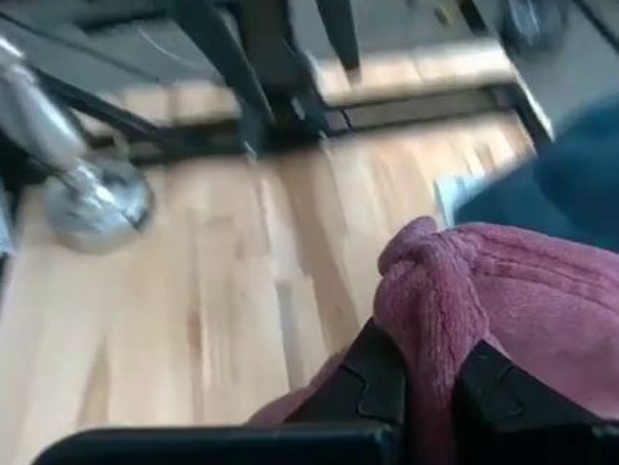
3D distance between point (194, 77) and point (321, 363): 564 millimeters
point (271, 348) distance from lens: 531 millimeters
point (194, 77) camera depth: 842 millimeters
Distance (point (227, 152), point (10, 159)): 277 millimeters
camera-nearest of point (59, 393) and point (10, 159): point (59, 393)
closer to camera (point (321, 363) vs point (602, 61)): point (321, 363)
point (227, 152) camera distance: 717 millimeters
